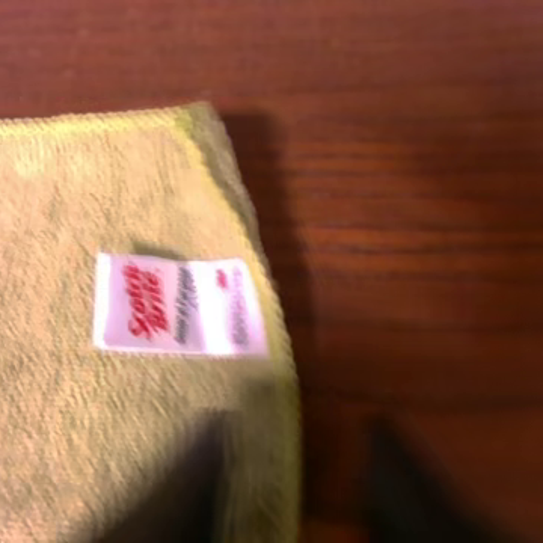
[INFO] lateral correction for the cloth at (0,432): Left.
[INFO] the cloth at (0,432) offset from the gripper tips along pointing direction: 0.5 in.
